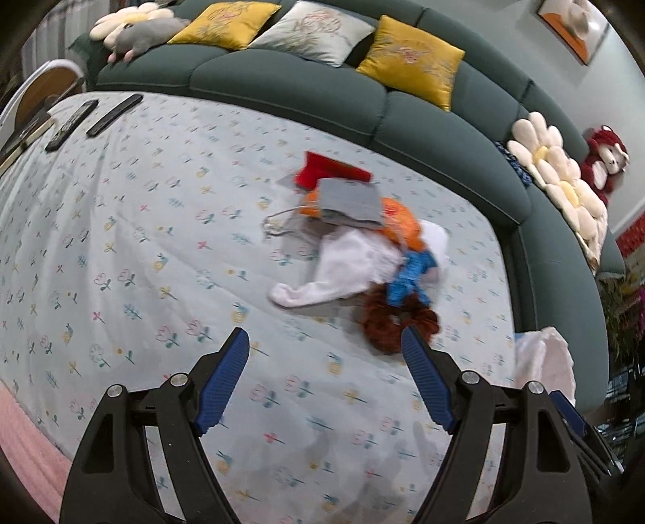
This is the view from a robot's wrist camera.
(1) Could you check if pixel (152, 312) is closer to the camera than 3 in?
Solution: No.
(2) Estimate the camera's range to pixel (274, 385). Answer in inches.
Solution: 7.4 in.
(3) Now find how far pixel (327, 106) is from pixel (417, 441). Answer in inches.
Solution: 32.5 in.
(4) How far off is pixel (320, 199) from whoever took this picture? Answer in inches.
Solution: 10.0 in.
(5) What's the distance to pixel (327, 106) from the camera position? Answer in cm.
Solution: 66.7 cm.
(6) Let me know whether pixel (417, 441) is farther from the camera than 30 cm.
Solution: No.
